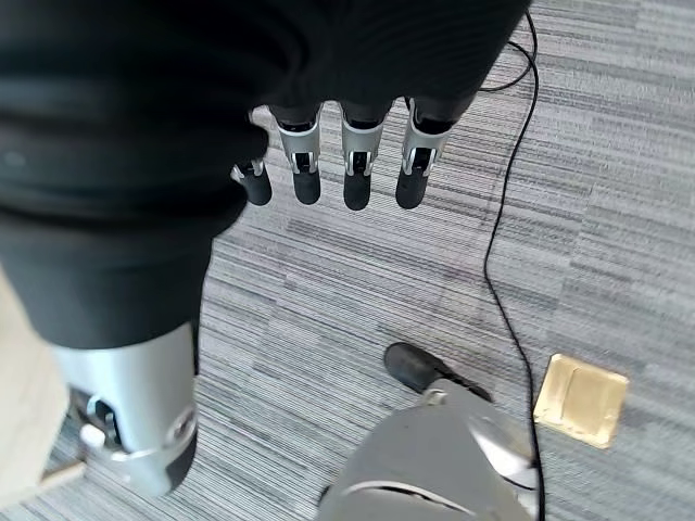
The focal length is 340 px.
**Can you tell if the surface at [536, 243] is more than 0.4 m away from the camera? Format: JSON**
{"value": true}

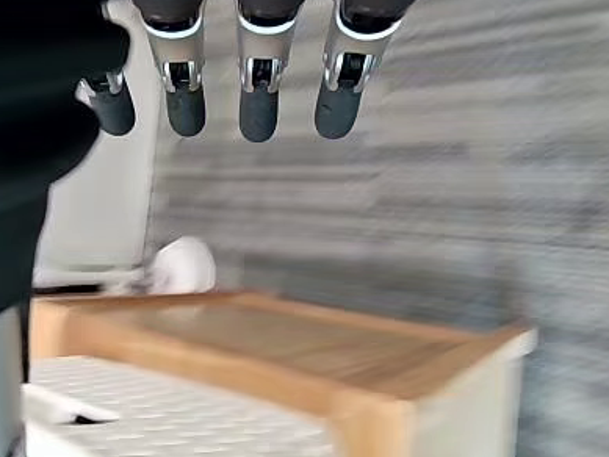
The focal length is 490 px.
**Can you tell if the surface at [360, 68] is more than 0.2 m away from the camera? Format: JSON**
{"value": false}

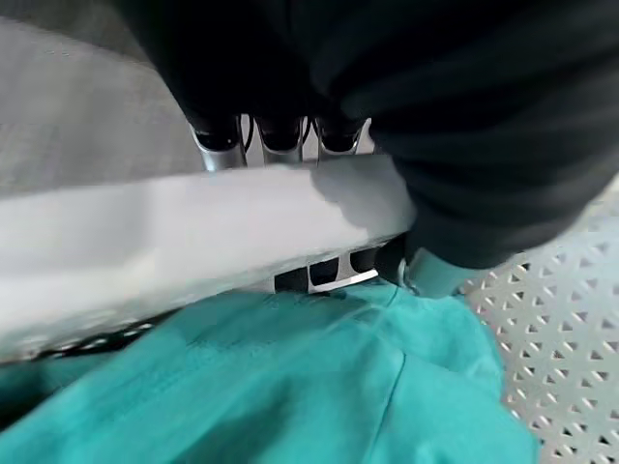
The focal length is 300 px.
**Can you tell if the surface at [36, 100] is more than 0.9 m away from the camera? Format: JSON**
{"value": false}

